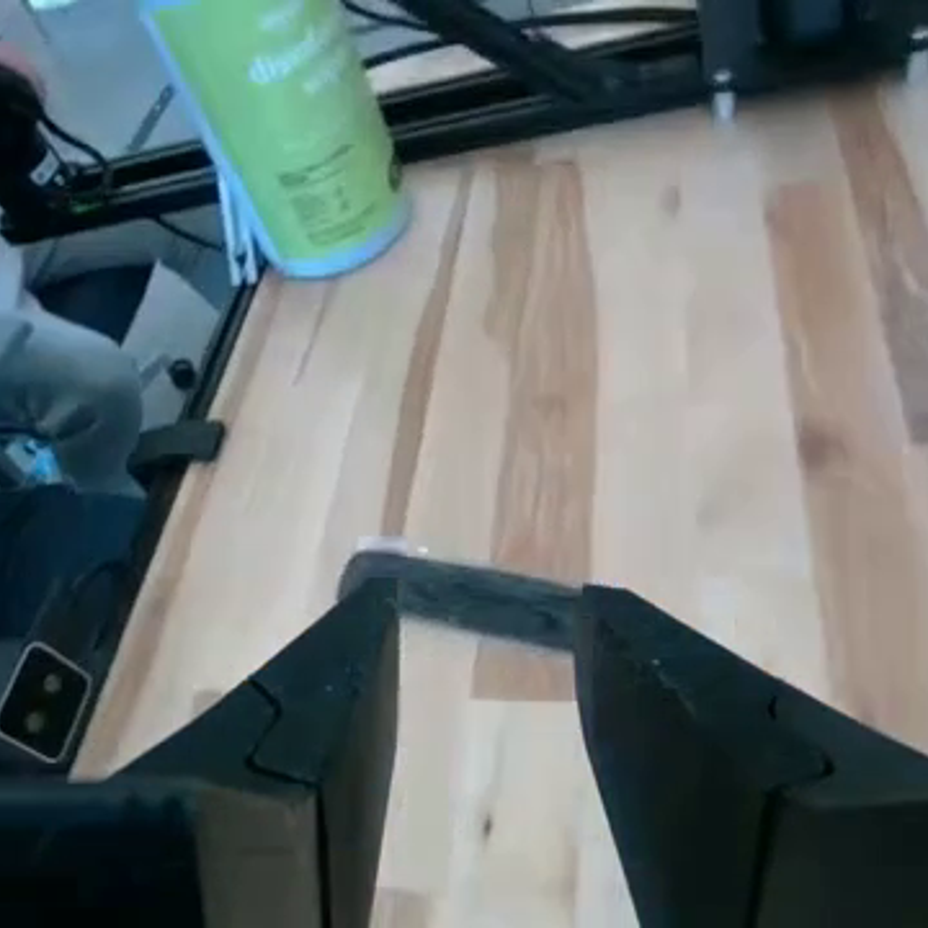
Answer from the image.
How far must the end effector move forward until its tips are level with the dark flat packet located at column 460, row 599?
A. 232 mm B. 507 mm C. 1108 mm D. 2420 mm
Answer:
A.
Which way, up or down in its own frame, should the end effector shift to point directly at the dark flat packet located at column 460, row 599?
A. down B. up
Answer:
A.
